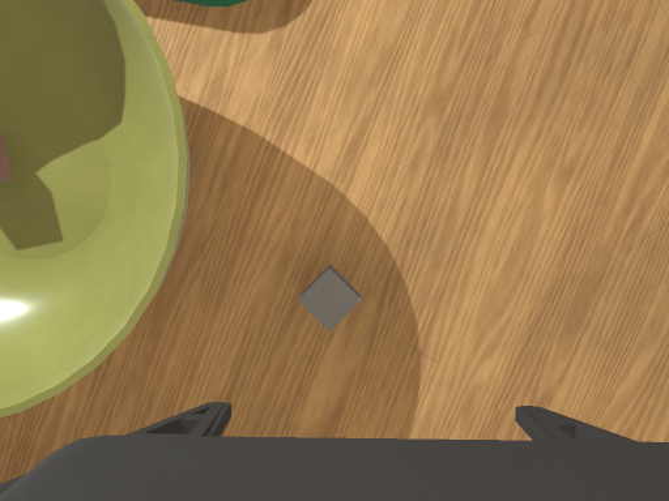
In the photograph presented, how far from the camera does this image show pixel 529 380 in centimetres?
20.9

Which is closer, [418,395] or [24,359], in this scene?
[24,359]

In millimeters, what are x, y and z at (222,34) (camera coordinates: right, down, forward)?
(-53, -103, 201)

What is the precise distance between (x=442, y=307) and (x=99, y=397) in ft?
0.576

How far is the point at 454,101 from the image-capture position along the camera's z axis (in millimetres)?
202

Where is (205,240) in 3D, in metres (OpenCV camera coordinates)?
(-0.063, -0.005, 0.206)

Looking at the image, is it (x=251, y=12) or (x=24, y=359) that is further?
(x=251, y=12)

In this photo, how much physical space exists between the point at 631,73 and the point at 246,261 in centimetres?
20.5

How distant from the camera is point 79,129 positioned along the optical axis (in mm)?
200

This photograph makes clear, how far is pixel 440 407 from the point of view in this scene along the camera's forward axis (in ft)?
0.689

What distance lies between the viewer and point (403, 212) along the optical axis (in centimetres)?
20.5

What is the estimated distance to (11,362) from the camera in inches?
6.97

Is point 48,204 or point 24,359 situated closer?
point 24,359

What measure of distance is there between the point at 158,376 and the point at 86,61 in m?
0.150

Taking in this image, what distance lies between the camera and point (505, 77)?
0.660ft

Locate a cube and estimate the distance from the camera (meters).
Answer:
[329, 298], 0.187 meters

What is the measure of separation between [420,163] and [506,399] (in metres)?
0.124

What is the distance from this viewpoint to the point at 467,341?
8.19 inches
